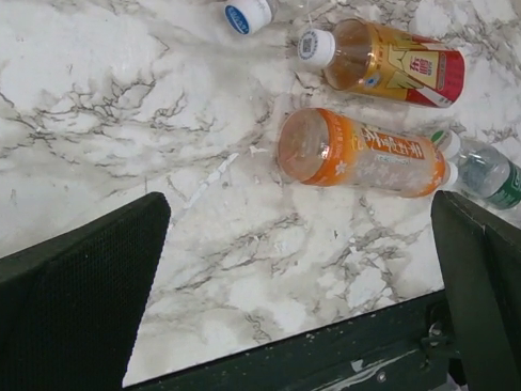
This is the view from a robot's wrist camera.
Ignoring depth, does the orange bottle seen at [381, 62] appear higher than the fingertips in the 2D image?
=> yes
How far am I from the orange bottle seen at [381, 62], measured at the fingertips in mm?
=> around 267 mm
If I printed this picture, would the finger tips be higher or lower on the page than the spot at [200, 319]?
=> higher
